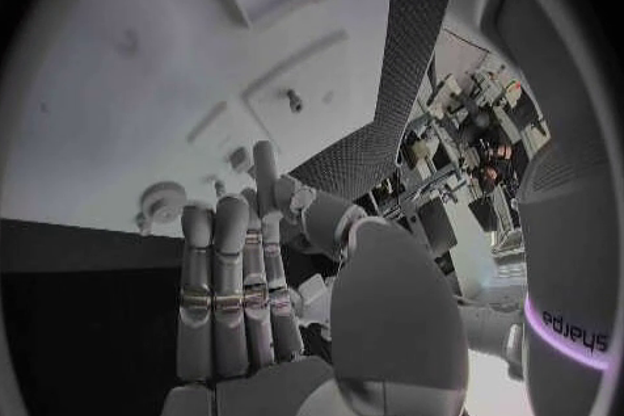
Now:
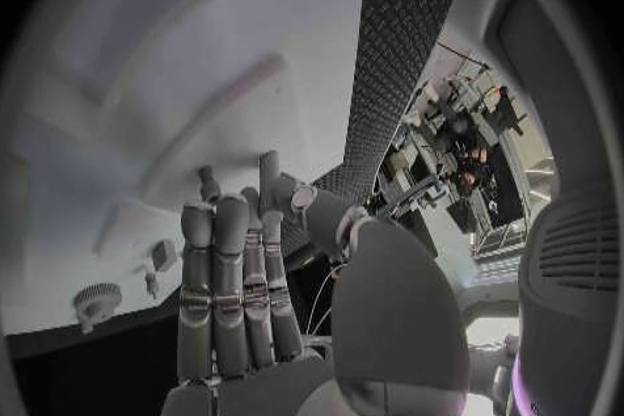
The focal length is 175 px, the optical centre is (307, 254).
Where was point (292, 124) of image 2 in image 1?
[344, 77]
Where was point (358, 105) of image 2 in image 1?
[386, 74]
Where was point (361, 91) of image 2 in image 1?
[388, 63]
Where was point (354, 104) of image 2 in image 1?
[383, 73]
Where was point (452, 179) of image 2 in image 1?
[474, 173]
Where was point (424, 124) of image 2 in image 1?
[446, 117]
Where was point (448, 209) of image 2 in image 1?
[470, 205]
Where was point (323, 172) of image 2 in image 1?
[358, 127]
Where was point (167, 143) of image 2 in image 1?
[272, 67]
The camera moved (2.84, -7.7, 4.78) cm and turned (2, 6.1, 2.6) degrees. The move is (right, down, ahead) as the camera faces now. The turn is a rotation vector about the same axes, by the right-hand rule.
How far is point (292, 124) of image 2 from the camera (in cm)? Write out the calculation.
Match in image 1: (344, 77)
Lens distortion: too large to triangulate
Depth by eye: about 11.6 cm
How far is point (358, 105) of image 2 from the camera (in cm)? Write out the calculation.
Match in image 1: (386, 74)
Lens distortion: too large to triangulate
Depth by eye: about 14.1 cm
